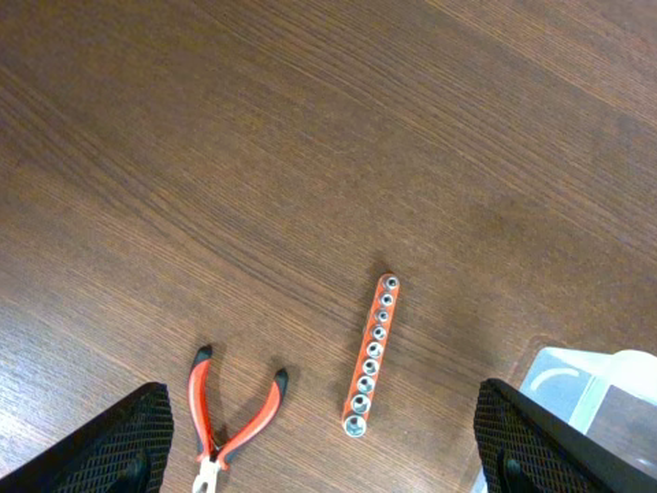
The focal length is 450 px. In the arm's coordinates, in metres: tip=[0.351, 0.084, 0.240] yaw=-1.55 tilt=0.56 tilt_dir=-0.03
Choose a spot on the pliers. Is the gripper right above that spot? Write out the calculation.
Pliers: at (214, 456)
Spot straight below the gripper: (314, 324)
Error right in the picture: about -0.072 m
Error up in the picture: about -0.097 m
Picture right, in the arm's axes = (cos(yaw), sin(yaw)) = (cos(-1.55), sin(-1.55)) = (0.021, -1.000)
Picture up, in the arm's axes = (-sin(yaw), cos(yaw)) = (1.000, 0.021)
Move = error right * picture right + error up * picture up = -0.072 * (0.021, -1.000) + (-0.097) * (1.000, 0.021) = (-0.099, 0.070) m
Goal = tip + move = (0.351, 0.084) + (-0.099, 0.070) = (0.252, 0.154) m
Distance to move = sqrt((-0.099)^2 + 0.070^2) = 0.121 m
Lined up (within 0.02 m)? 0.121 >= 0.02, so no
